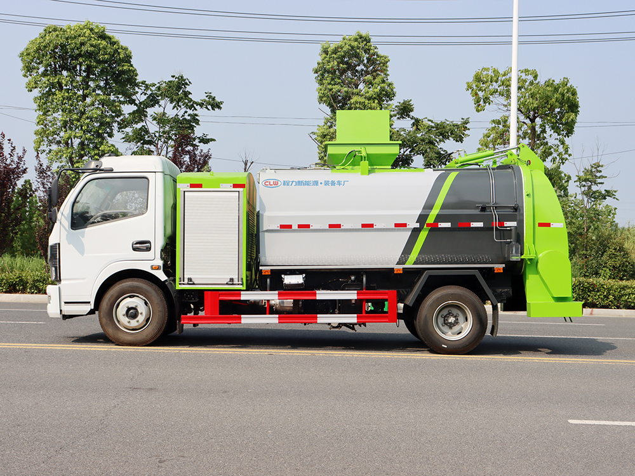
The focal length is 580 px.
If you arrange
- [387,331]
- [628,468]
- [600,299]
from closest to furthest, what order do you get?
1. [628,468]
2. [387,331]
3. [600,299]

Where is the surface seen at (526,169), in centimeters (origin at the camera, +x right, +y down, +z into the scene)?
(322, -106, 889)

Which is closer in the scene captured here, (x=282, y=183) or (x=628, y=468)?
(x=628, y=468)

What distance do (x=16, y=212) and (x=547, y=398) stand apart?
1818 cm

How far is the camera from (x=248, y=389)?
6.25m

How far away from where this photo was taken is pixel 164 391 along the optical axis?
19.9 ft

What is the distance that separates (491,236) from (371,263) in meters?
1.83

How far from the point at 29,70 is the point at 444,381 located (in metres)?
21.1

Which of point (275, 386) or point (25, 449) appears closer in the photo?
point (25, 449)

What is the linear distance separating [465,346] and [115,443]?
548 centimetres

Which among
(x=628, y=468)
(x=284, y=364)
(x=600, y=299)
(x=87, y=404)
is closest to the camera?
(x=628, y=468)

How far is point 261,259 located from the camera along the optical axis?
8.68 meters

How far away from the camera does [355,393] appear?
20.2 feet

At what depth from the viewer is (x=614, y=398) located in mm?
6184

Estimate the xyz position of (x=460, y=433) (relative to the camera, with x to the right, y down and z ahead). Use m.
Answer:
(1.21, 1.65, 4.88)

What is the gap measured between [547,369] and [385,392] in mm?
2745

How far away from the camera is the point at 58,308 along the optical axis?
8.57 meters

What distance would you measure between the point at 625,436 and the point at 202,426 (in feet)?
11.8

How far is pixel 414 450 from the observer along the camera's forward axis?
176 inches

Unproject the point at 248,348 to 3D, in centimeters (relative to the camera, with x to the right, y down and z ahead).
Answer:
(-104, 168, 873)

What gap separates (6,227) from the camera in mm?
18891

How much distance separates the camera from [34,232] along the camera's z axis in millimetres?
21484
